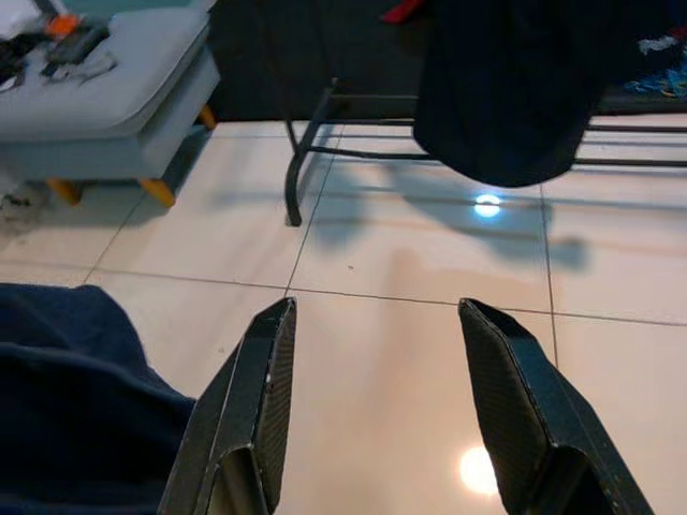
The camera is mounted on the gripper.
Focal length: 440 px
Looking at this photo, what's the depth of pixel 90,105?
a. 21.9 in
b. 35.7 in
b
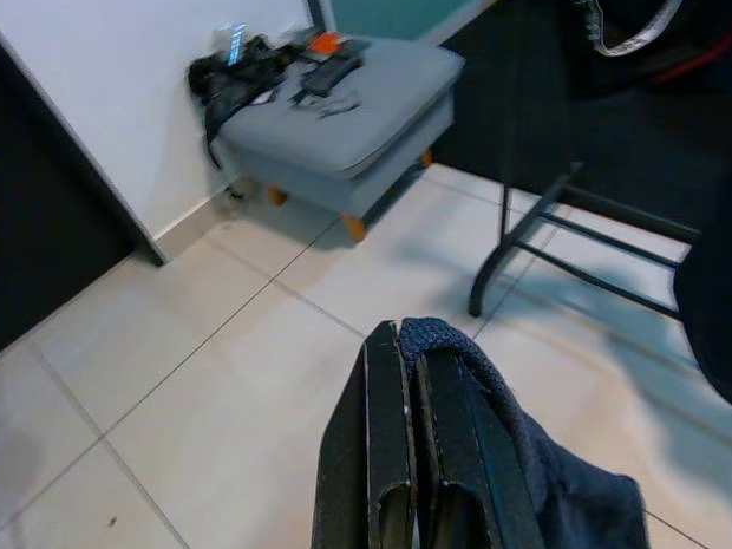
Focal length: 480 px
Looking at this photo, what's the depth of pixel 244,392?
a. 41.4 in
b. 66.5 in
a
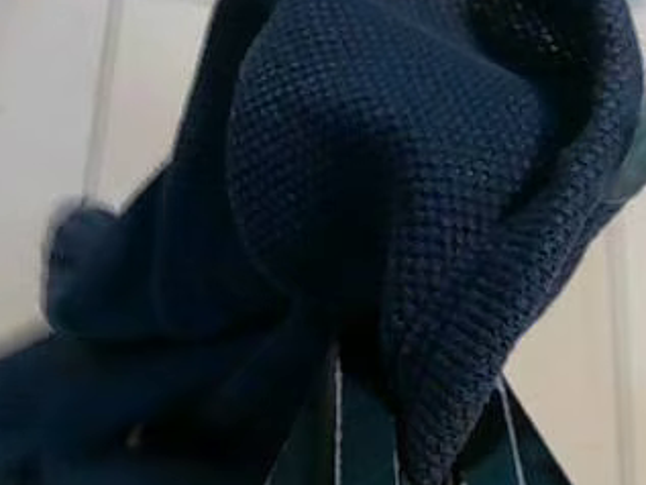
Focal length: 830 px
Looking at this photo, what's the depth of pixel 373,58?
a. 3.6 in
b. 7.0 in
a
